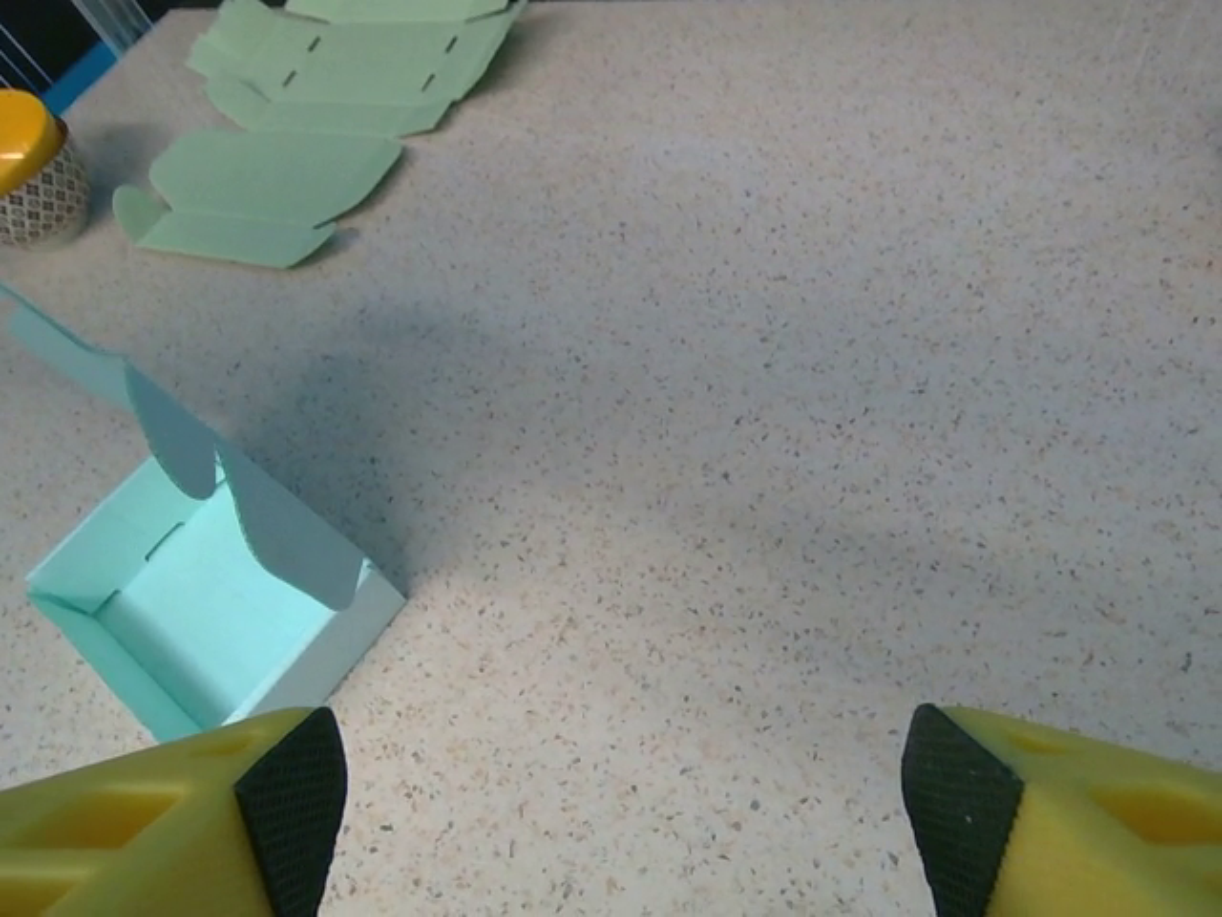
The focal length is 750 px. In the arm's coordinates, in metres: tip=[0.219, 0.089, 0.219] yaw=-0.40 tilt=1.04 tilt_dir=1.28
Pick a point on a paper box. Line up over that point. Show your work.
Paper box: pixel (210, 597)
Going straight down, the gripper lands at: (736, 873)
Offset right in the picture: about -0.252 m
Offset up in the picture: about 0.129 m
Picture right, in the arm's axes = (cos(yaw), sin(yaw)) = (cos(-0.40), sin(-0.40)) = (0.921, -0.389)
Picture up, in the arm's axes = (-sin(yaw), cos(yaw)) = (0.389, 0.921)
Move = offset right * picture right + offset up * picture up = -0.252 * (0.921, -0.389) + 0.129 * (0.389, 0.921) = (-0.182, 0.217) m
Goal = tip + move = (0.219, 0.089) + (-0.182, 0.217) = (0.037, 0.306) m
Distance to move = sqrt((-0.182)^2 + 0.217^2) = 0.283 m
Lined up to begin with (within 0.02 m)? 0.283 >= 0.02, so no
